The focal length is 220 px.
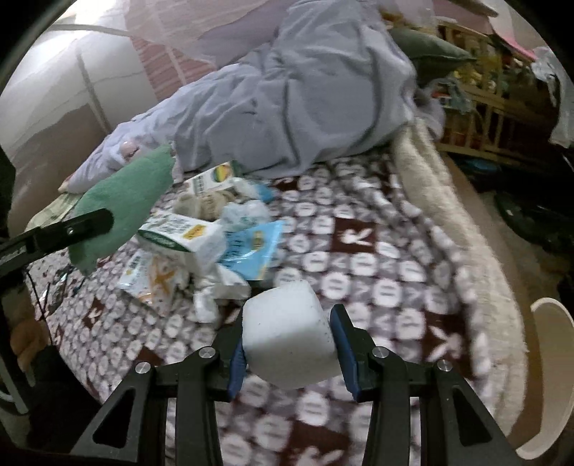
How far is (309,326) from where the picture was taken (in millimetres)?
79

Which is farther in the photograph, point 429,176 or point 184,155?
point 184,155

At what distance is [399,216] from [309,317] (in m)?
0.187

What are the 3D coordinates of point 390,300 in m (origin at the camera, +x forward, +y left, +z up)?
(0.172, -0.087, -0.039)

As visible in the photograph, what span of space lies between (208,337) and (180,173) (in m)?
0.417

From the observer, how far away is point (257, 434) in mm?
121

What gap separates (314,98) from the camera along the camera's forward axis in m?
0.241

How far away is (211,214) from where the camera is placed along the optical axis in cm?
29.3

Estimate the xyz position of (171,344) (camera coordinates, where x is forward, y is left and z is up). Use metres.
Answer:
(0.198, 0.125, -0.096)

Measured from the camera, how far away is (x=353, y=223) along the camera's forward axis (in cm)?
24.8

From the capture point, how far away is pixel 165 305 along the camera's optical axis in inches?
9.17

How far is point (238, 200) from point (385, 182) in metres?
0.209

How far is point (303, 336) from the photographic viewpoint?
0.080 meters

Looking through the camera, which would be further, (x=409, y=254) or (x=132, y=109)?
(x=132, y=109)

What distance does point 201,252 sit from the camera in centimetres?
19.7

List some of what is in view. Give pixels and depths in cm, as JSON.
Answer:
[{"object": "torn packet", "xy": [151, 280], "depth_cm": 24.1}, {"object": "blue wrapper", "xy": [251, 251], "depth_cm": 23.7}, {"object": "white foam block", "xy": [289, 341], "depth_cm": 8.1}]

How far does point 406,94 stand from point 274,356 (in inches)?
13.24
